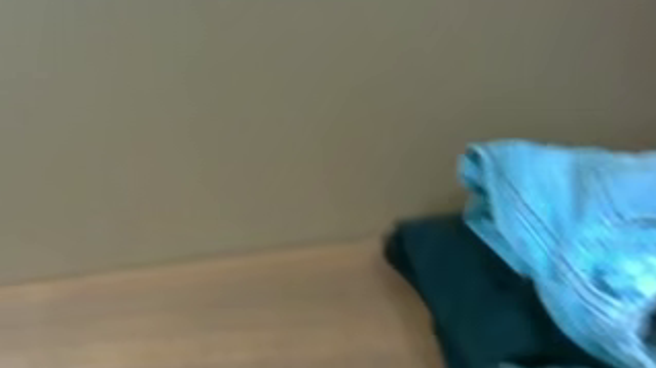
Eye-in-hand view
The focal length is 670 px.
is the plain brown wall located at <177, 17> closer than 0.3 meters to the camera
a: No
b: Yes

a

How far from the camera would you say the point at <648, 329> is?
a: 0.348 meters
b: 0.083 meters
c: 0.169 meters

a

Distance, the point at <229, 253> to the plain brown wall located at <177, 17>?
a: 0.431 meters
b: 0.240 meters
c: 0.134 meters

b

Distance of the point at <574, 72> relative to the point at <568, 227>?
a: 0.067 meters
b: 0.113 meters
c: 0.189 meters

c

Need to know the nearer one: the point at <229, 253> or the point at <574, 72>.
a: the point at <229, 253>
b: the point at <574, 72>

b

